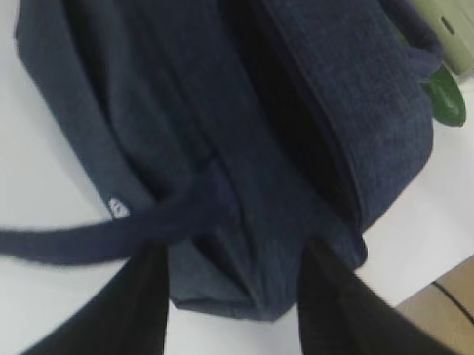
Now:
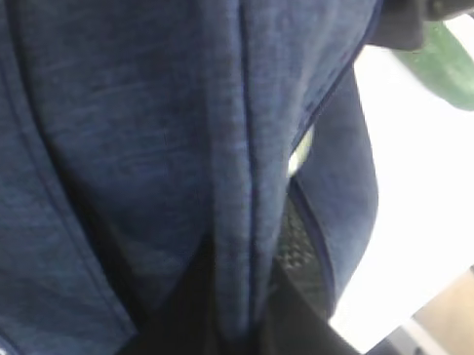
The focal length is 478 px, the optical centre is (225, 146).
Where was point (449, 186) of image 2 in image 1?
[435, 190]
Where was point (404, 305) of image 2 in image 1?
[395, 289]
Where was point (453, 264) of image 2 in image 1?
[439, 260]
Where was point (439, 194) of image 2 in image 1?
[427, 195]
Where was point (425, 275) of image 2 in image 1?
[415, 265]
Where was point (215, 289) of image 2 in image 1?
on the gripper
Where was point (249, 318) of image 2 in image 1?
on the gripper
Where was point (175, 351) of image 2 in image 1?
on the gripper
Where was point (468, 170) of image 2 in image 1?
[452, 179]
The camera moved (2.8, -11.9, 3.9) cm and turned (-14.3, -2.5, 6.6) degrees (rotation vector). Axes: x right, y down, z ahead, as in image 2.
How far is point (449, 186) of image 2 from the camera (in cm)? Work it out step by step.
In image 1: (435, 190)
Lens distortion: small
With the camera's turn undone = (435, 190) rotated by (14.3, 2.5, -6.6) degrees = (461, 43)
Parallax in y = 43 - 186 = -143 px
Pixels from centre = 43 - 146 = -103 px
Depth = (focal length · move down - pixels from centre · move ahead) / parallax = (478 · (-11.9) - (-103) · 3.9) / (-143) = (-5688.2 - (-401.7)) / (-143) = -5286.5 / (-143) = 37.0 cm
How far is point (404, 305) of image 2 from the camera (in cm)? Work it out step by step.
In image 1: (395, 289)
Lens distortion: small
With the camera's turn undone = (395, 289) rotated by (14.3, 2.5, -6.6) degrees = (420, 146)
Parallax in y = 146 - 305 = -159 px
Pixels from centre = 146 - 146 = 0 px
Depth = (focal length · move down - pixels from centre · move ahead) / parallax = (478 · (-11.9) - 0 · 3.9) / (-159) = (-5688.2 - 0) / (-159) = -5688.2 / (-159) = 35.8 cm
